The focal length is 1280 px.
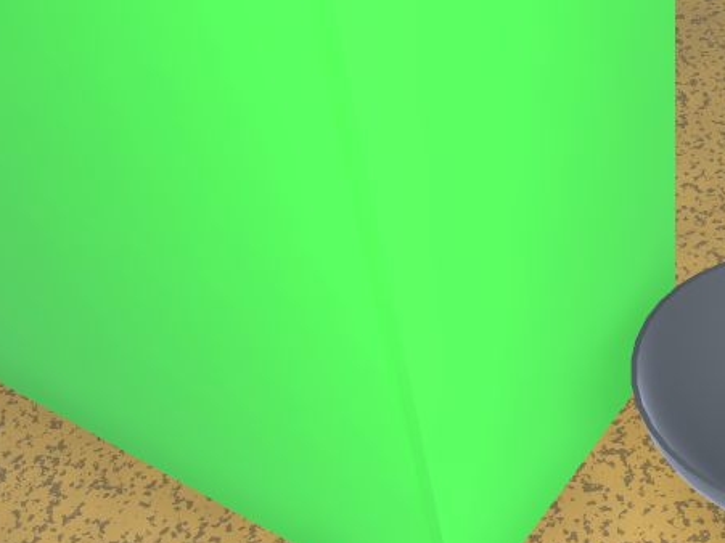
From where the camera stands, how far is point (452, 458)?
528 mm

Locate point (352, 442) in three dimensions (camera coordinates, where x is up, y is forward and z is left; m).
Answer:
(-0.070, 0.532, 0.004)

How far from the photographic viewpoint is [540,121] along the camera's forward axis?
495 mm

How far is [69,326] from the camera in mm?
643

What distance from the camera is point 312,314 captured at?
486 millimetres

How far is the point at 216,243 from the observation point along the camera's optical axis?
0.50 m

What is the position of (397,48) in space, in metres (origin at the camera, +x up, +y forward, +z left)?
(0.070, 0.404, -0.011)

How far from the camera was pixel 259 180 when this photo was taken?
1.477 ft

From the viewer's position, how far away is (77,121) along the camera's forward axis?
0.51 meters

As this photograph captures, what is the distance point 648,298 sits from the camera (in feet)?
2.13

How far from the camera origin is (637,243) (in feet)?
2.01

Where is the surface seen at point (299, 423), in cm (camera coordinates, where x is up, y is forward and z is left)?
(-6.5, 55.2, 2.6)
